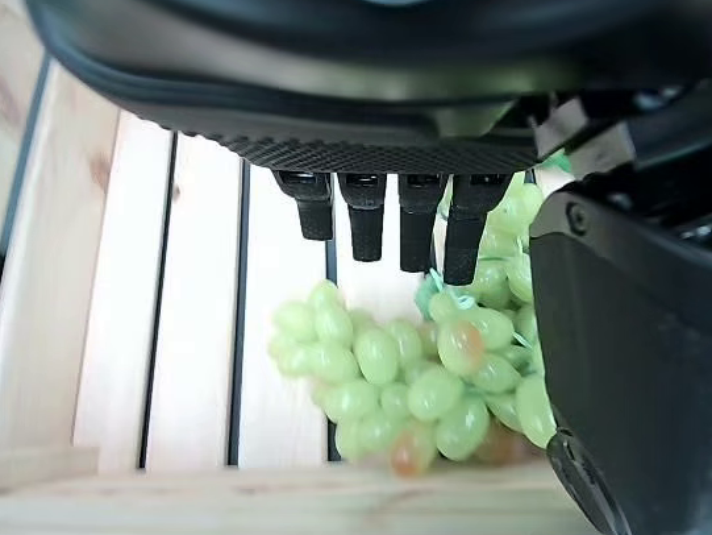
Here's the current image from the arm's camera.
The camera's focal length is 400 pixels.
distance from camera to the spot at pixel [559, 465]: 9 cm
the spot at pixel [508, 361] depth value: 18 cm
the spot at pixel [506, 500] camera distance: 15 cm
the spot at pixel [317, 8] z distance from camera: 4 cm
point-to-point distance the spot at pixel [559, 465]–the spot at pixel [506, 500]: 8 cm
the spot at pixel [257, 12] range from camera: 4 cm
the spot at pixel [323, 236] z-depth: 17 cm
Euclidean distance the spot at pixel [323, 236] to the spot at pixel [257, 12]: 12 cm
